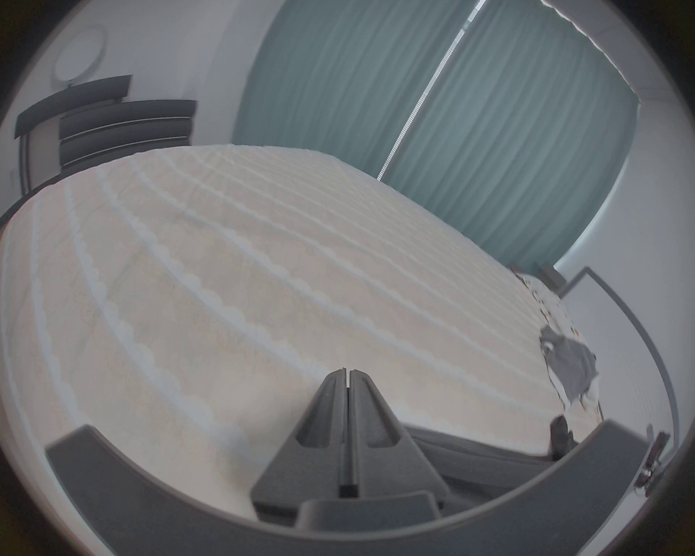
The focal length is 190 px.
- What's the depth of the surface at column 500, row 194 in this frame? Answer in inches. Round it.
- Roughly 42 in.
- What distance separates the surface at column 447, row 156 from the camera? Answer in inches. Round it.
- Maybe 43 in.
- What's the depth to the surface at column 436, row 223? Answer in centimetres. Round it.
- The camera is 83 cm from the surface at column 436, row 223.
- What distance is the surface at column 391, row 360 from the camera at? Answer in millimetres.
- It's about 183 mm away.
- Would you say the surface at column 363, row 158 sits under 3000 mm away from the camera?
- yes
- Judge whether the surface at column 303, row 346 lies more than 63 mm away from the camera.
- yes
